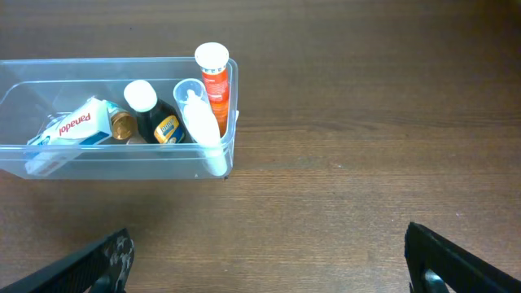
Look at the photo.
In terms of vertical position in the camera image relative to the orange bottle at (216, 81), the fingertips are further down.
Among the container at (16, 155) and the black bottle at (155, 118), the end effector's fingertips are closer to the black bottle.
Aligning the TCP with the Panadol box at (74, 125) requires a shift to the left.
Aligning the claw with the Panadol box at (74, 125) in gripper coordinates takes 23 cm left and 4 cm down.
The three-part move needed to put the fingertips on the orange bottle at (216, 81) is 5 cm left, 1 cm up and 22 cm forward.
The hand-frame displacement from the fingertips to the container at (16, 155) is 27 cm left, 6 cm down and 19 cm forward.
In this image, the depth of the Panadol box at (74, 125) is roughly 33 cm.
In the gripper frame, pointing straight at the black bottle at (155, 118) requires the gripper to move down.
